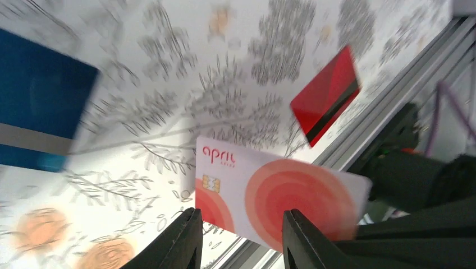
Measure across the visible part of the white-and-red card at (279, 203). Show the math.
True span ≈ 8.4 cm
Endpoints: (195, 182), (357, 223)
Apparent span = √((357 - 195)² + (223 - 182)²) = 167 px
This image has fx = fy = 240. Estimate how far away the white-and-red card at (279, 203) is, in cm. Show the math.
Depth = focal length × true span / apparent span = 240 × 8.4 / 167 = 12.1 cm
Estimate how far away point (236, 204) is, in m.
0.13
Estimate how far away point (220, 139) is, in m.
0.16
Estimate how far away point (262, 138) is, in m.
0.18
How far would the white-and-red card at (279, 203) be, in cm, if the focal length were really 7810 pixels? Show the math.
Depth = focal length × true span / apparent span = 7810 × 8.4 / 167 = 392.8 cm
